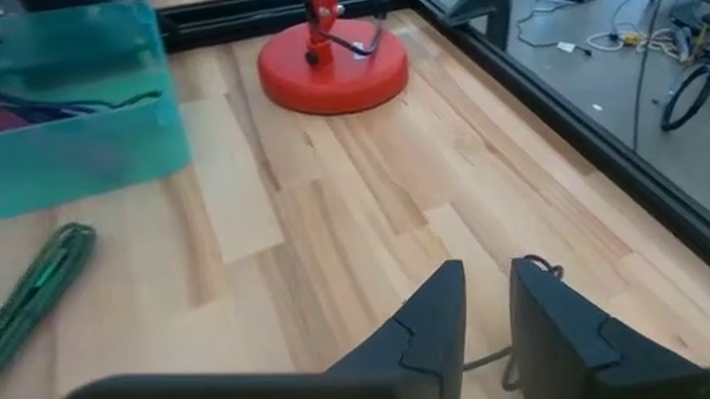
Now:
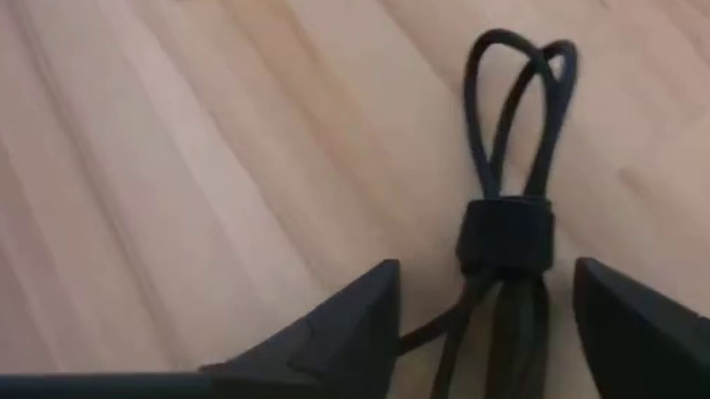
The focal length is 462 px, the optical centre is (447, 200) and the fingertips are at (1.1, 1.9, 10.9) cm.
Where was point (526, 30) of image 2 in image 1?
[542, 256]
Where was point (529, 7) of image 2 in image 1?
[539, 247]
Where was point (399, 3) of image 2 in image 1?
[487, 242]
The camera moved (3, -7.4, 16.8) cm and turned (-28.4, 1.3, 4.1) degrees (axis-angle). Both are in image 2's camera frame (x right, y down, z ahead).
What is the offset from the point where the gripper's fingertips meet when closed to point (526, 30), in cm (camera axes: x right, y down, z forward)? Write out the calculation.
In image 1: (542, 256)
Lens distortion: small
Corrected for the turn = (542, 256) rotated by (28.4, -1.3, -4.1) degrees = (532, 11)
Parallax in y = 11 - 30 = -19 px
Pixels from centre = 11 - 200 = -189 px
Depth = (focal length × move down - pixels from centre × move ahead) / parallax = (462 × (-7.4) - (-189) × 16.8) / (-19) = (-3418.8 - (-3175.2)) / (-19) = -243.6 / (-19) = 12.8 cm
Right of the camera = (x - centre x) × depth / focal length = (526 - 447) × 12.8 / 462 = 2.2 cm
Down from the camera = (y - centre y) × depth / focal length = (30 - 200) × 12.8 / 462 = -4.7 cm
Offset = (right, down, depth) - fingertips = (2.2, -4.7, 12.8) - (1.1, 1.9, 10.9) = (1.1, -6.6, 1.9) cm
Would closing now pinch that exact spot? no
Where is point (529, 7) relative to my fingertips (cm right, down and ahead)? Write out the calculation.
In image 1: (539, 247)
Lens distortion: small
Corrected for the turn = (539, 247) rotated by (28.4, -1.3, -4.1) degrees = (530, 1)
Parallax in y = 1 - 7 = -6 px, too small to triangulate
Depth by eye ≈ 13.8 cm
Right of the camera = (x - centre x) × depth / focal length = (529 - 447) × 13.8 / 462 = 2.4 cm
Down from the camera = (y - centre y) × depth / focal length = (7 - 200) × 13.8 / 462 = -5.8 cm
Offset = (right, down, depth) - fingertips = (2.4, -5.8, 13.8) - (1.1, 1.9, 10.9) = (1.3, -7.7, 2.9) cm
Would closing now pinch that exact spot? no
